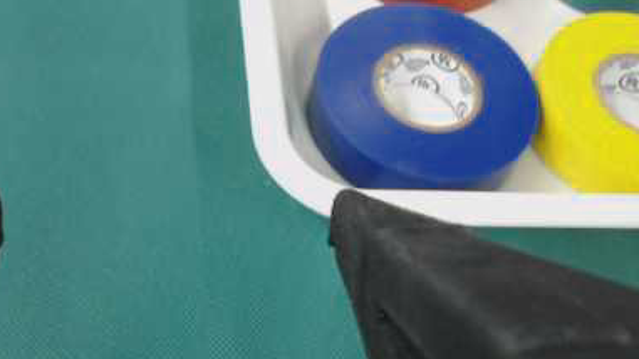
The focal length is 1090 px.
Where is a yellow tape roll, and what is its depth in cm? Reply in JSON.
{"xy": [638, 101], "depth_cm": 38.4}
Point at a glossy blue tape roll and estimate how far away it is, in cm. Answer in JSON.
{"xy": [425, 101], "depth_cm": 37.0}
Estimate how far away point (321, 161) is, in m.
0.363
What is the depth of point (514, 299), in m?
0.102
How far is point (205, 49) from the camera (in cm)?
38.9
